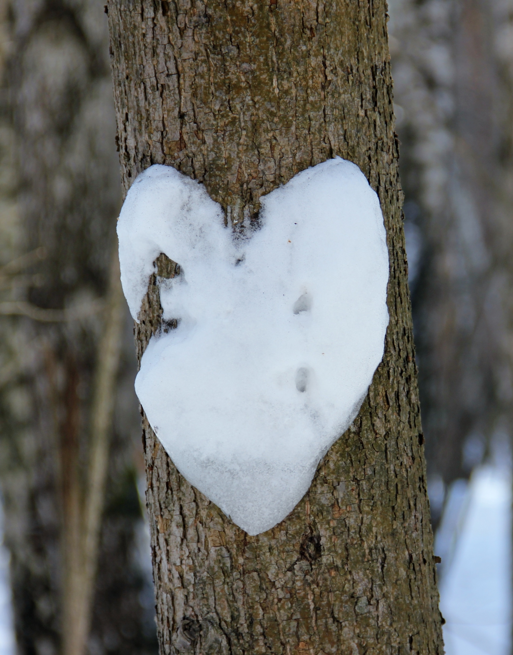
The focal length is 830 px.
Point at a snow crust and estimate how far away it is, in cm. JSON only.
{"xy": [256, 330], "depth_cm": 60.7}
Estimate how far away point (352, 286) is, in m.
0.617
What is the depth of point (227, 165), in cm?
61.0
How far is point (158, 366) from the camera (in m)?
0.623
